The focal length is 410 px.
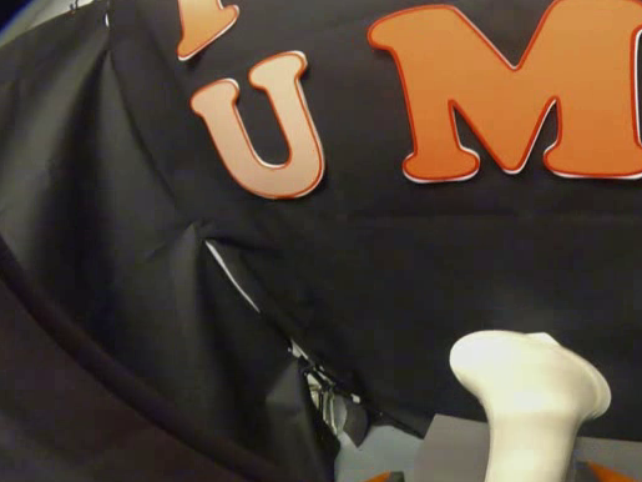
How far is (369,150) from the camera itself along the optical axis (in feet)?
1.762

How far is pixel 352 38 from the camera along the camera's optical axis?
0.464 metres

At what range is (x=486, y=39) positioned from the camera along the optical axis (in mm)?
372

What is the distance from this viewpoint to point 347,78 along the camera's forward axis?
0.498 meters

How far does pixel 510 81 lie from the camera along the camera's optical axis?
0.384m

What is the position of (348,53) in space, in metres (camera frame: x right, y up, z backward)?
(0.008, 0.274, -0.477)

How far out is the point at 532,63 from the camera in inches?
14.09

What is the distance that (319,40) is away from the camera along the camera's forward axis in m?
0.489

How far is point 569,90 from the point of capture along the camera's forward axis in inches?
13.77

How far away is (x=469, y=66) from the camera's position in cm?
40.0
